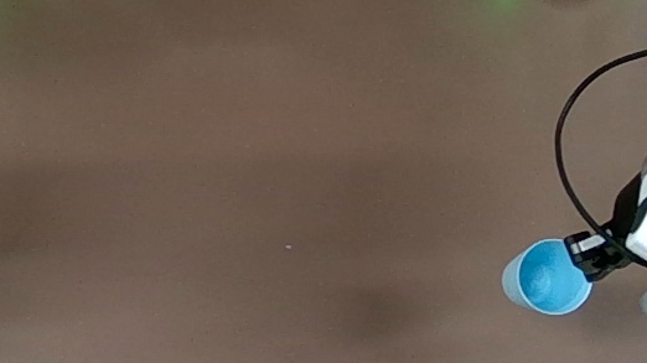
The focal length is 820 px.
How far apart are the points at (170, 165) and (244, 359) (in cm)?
30.4
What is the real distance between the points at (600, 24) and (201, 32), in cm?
60.1
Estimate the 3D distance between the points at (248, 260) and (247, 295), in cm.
4.9
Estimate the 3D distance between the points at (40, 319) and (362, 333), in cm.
43.1
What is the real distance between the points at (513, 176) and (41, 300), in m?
0.678
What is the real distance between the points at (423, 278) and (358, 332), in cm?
11.8
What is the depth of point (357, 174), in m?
1.157
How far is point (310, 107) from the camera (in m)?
1.196
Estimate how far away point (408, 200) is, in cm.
114.2
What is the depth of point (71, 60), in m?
1.236
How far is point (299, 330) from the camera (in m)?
1.084
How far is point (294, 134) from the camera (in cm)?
118.4
